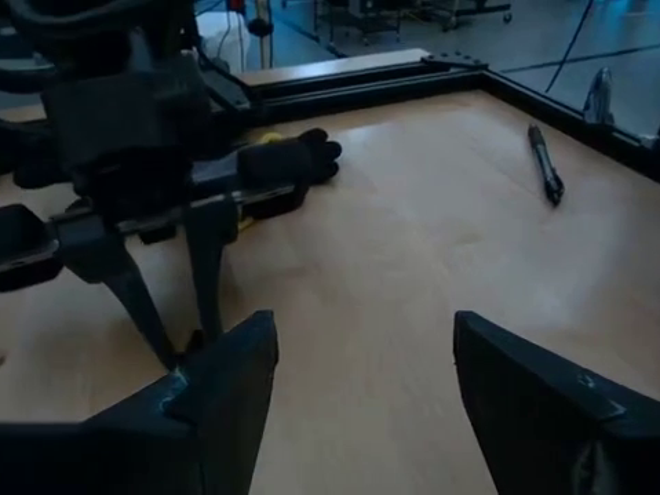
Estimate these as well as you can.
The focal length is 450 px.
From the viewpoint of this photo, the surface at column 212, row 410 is 6.3 centimeters away.
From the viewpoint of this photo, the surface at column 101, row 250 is 22.7 centimeters away.
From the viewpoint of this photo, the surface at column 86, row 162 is 19.0 centimeters away.
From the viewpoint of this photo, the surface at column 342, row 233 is 31.8 centimeters away.
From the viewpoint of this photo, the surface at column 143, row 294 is 23.5 centimeters away.
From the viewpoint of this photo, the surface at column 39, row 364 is 23.3 centimeters away.
